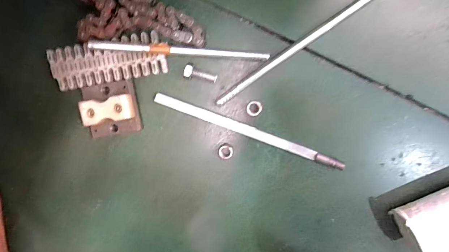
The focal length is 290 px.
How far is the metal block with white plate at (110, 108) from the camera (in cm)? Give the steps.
Endpoints: (80, 114), (137, 102)
True size ≈ 7.5 cm
Apparent size = sqrt((137 - 80)^2 + (114 - 102)^2) = 58 px
Depth = focal length * true size / apparent size = 290 * 7.5 / 58 = 37.5 cm
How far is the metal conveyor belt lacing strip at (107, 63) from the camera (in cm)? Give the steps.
Endpoints: (51, 75), (165, 55)
True size ≈ 14.7 cm
Apparent size = sqrt((165 - 51)^2 + (75 - 55)^2) = 116 px
Depth = focal length * true size / apparent size = 290 * 14.7 / 116 = 36.8 cm
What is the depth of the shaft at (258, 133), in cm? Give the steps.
Endpoints: (154, 95), (344, 167)
True size ≈ 25.6 cm
Apparent size = sqrt((344 - 154)^2 + (167 - 95)^2) = 203 px
Depth = focal length * true size / apparent size = 290 * 25.6 / 203 = 36.6 cm
